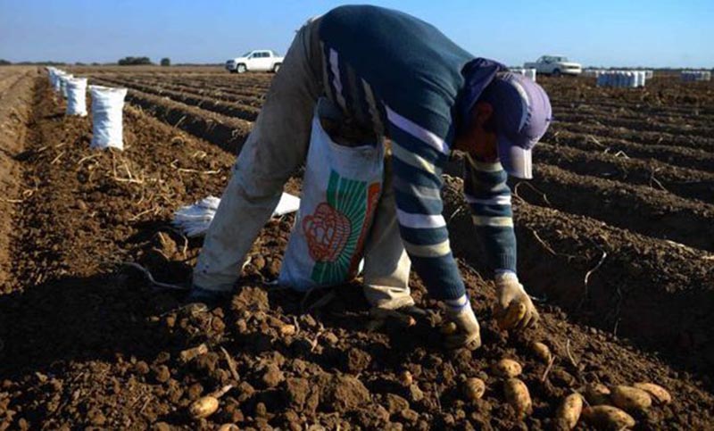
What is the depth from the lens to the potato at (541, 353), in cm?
251.6
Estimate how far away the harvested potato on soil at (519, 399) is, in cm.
222.1
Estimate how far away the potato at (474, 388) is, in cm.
225.4
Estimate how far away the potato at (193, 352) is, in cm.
243.8
